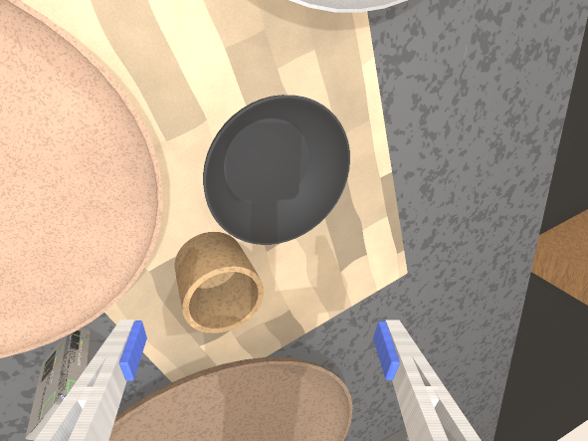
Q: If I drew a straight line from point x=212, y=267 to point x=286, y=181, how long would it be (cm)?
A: 7.0 cm
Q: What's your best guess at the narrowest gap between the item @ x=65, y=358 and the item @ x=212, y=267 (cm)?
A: 6.1 cm
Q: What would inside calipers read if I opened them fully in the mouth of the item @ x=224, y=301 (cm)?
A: 4.0 cm
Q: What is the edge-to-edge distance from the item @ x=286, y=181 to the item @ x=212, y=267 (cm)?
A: 0.9 cm
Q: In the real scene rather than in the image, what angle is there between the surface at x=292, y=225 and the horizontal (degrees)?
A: 62°
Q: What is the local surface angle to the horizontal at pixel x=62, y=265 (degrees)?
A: 0°
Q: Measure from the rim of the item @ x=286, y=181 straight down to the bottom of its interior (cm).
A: 2.1 cm
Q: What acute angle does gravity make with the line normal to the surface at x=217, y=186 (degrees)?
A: 45°
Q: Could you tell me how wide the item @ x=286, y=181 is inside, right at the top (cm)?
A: 8.3 cm
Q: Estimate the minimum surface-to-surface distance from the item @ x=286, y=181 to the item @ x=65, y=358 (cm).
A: 10.9 cm
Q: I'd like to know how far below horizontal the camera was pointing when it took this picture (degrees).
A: 52°
